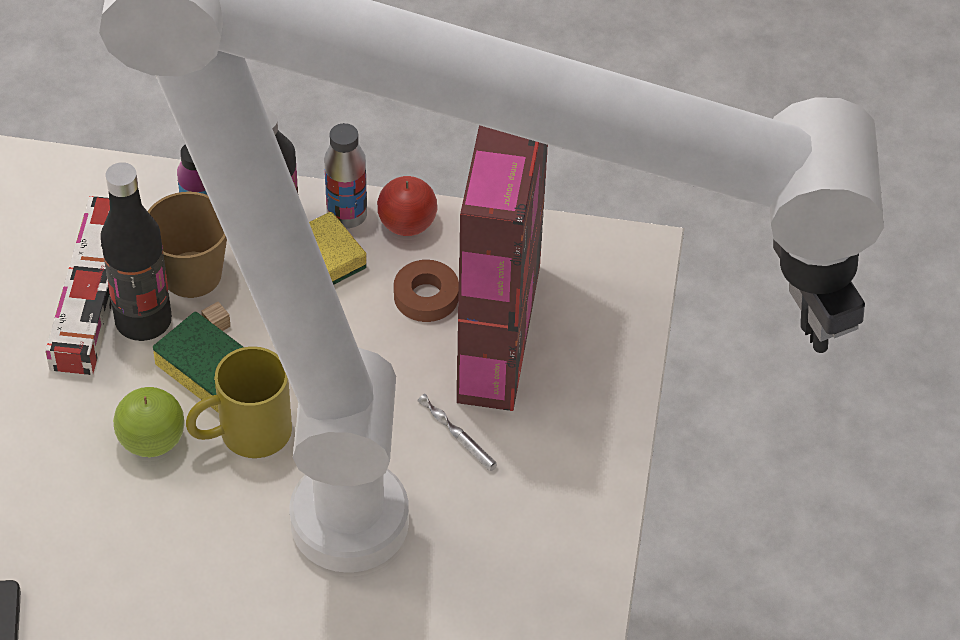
> distance camera the block @ 217,316
Report lengths in metres.
2.45 m.
> Guess how far the box @ 82,299 is from the lens. Report lengths in metres.
2.45 m.
> please estimate depth for the bottle @ 346,176
Report lengths in metres.
2.49 m.
> What is the depth value of the mug @ 248,404, in metres?
2.30 m.
> Estimate the camera's range to the spot at pixel 430,439. Report lengths in metres.
2.39 m.
> The spot at pixel 350,516: less than 1 m from camera?
No.
